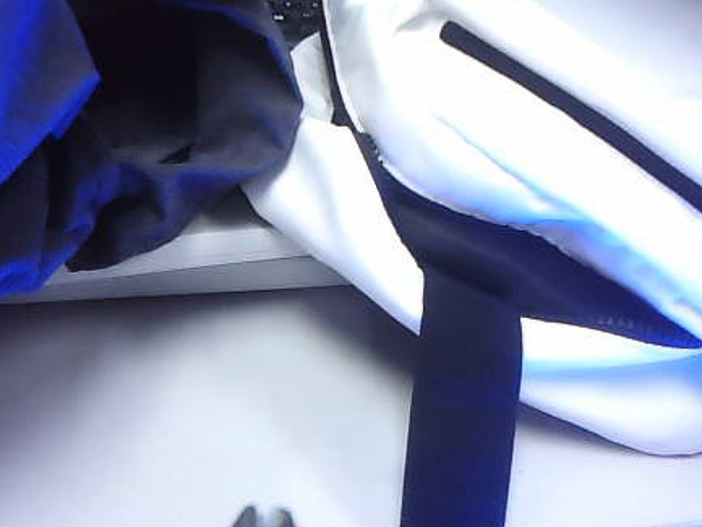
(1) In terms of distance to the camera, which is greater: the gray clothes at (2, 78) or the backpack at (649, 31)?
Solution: The backpack is more distant.
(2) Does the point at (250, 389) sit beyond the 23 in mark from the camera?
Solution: no
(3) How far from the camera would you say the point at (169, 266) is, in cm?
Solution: Around 29.6 cm.
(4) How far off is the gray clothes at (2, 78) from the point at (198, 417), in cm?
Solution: I get 14.8 cm.
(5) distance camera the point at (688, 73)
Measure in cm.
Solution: 31.1 cm from the camera.
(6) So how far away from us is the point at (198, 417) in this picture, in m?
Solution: I'd estimate 0.284 m.
